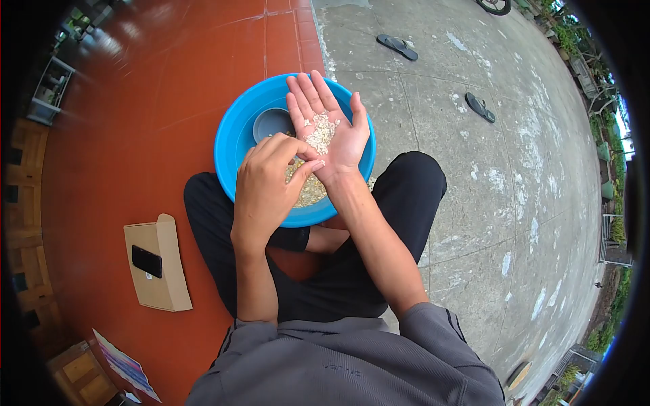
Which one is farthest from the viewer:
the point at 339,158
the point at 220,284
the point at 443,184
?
the point at 220,284

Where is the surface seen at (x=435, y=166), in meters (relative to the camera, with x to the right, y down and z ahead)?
(0.220, -0.081, 0.358)

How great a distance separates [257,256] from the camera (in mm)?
270

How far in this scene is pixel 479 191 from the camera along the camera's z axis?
2.970 ft

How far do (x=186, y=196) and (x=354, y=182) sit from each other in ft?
1.38

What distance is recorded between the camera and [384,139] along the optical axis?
2.905 ft

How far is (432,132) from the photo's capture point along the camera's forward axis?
2.929 ft

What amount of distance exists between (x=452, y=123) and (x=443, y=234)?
1.943 feet

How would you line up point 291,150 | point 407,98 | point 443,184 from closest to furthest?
point 291,150, point 443,184, point 407,98

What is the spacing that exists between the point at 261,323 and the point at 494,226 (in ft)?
4.16

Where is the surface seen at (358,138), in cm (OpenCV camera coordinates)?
(5.1, -9.8, 27.7)

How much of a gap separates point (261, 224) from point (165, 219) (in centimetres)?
50.5

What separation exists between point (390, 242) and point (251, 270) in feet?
0.72

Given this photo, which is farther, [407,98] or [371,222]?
[407,98]

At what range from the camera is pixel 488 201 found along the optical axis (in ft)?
2.98

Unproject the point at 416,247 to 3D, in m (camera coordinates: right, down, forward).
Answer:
(0.180, 0.076, 0.365)

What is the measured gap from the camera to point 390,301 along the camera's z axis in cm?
34.7

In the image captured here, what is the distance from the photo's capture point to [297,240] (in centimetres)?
51.5

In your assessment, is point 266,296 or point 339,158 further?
point 266,296

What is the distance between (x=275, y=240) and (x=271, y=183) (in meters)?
0.33

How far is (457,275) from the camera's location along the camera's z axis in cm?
90.1

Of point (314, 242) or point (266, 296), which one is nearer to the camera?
point (266, 296)

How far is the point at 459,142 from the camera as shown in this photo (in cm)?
89.9
